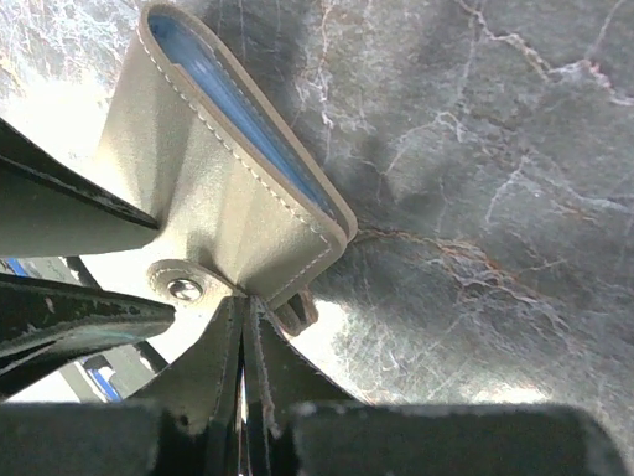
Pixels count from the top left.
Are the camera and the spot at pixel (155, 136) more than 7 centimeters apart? Yes.
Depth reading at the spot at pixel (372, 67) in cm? Approximately 11.0 centimeters.
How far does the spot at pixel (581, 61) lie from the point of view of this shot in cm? Approximately 8.7 centimeters.
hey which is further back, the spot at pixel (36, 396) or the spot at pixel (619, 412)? The spot at pixel (36, 396).
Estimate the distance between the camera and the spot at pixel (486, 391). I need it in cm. Approximately 12.3 centimeters.
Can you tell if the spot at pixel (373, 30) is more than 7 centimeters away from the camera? Yes.
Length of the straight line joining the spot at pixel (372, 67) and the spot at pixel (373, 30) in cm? Approximately 0.7 centimeters.
